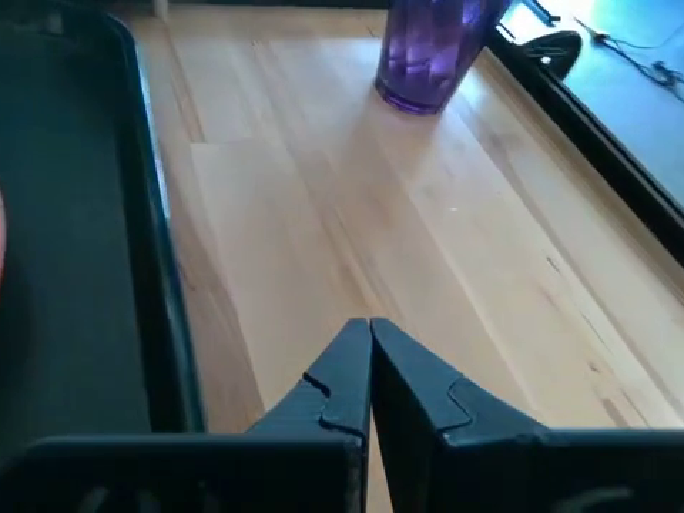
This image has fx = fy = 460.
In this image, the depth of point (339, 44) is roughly 41.7 cm.
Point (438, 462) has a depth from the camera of 5.9 cm.
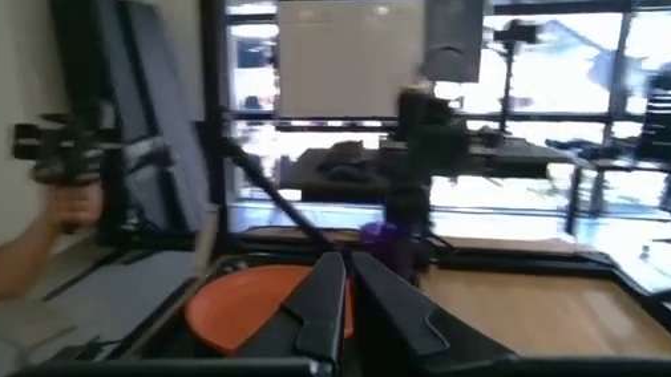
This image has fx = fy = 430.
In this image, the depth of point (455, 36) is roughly 127.8 cm.
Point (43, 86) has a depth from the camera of 248.5 cm.
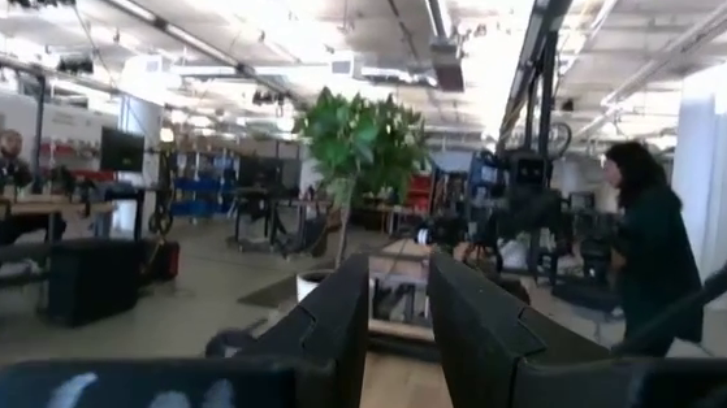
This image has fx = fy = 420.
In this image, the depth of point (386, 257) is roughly 207.2 cm.
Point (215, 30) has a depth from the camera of 501.2 cm.
